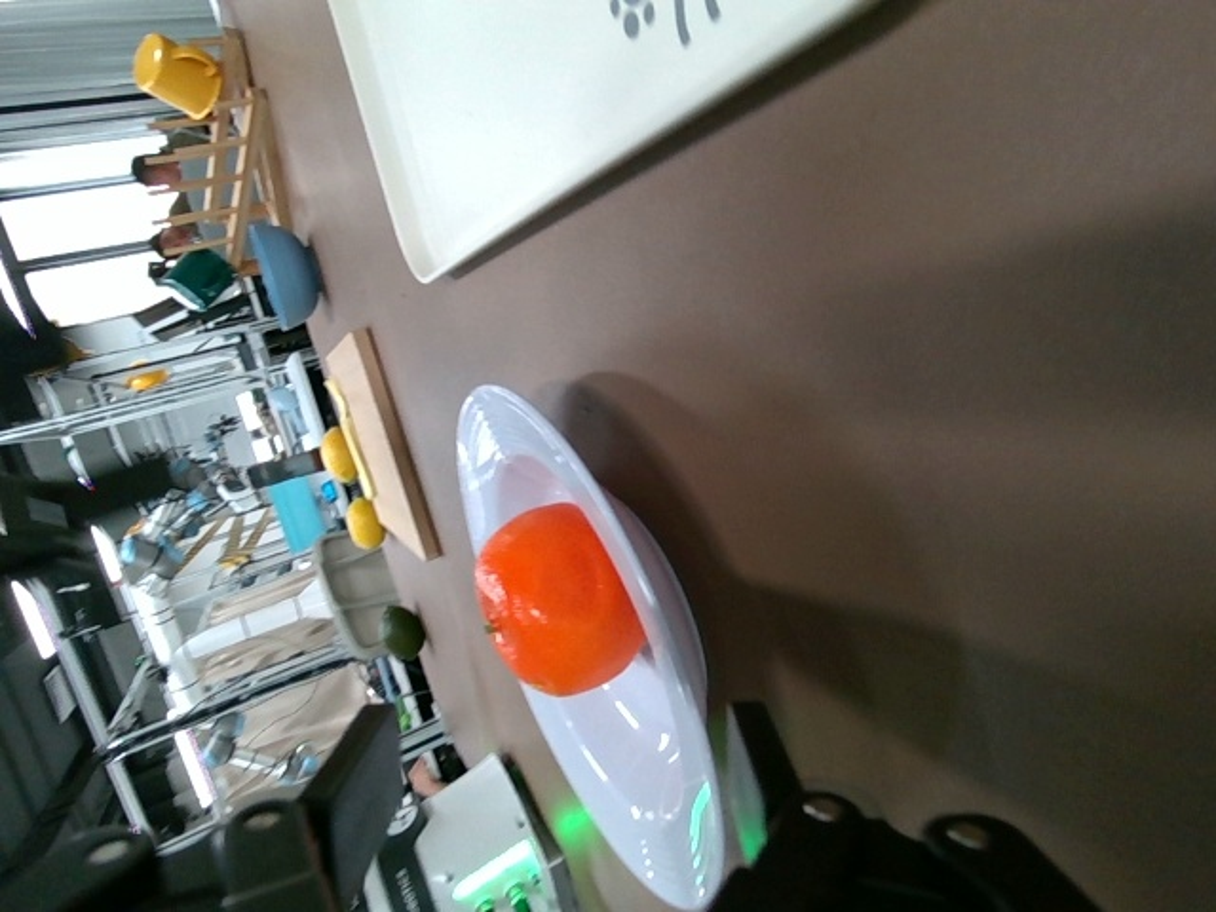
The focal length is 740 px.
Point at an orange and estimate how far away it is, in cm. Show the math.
Pixel: (557, 597)
Endpoints: (514, 519), (594, 687)
Span in pixels = √((594 - 514)² + (687 - 519)²) = 186 px
Physical span ≈ 7.1 cm
Distance from the camera = focal length × physical span / span in pixels = 740 × 7.1 / 186 = 28.2 cm
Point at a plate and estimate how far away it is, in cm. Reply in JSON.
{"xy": [637, 751], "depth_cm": 32.2}
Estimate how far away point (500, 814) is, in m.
0.708
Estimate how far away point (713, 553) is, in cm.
24.4
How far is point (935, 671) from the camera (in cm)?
16.8
